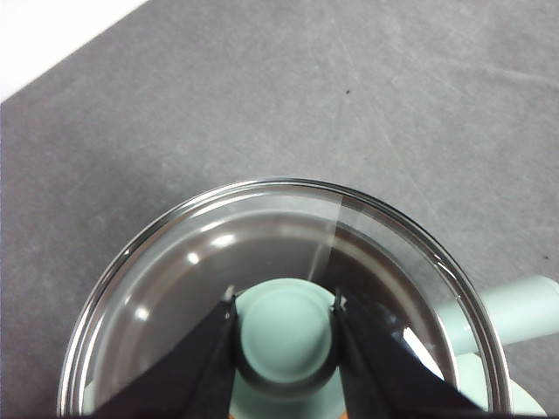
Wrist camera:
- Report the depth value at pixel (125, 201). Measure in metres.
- approx. 0.369 m
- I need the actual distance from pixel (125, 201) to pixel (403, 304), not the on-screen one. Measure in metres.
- approx. 0.285 m
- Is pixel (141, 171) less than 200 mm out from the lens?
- no
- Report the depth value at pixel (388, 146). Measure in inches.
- approx. 15.9 in
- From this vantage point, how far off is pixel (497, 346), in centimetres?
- approx. 14.6 cm
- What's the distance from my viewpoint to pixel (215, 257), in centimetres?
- approx. 18.3 cm
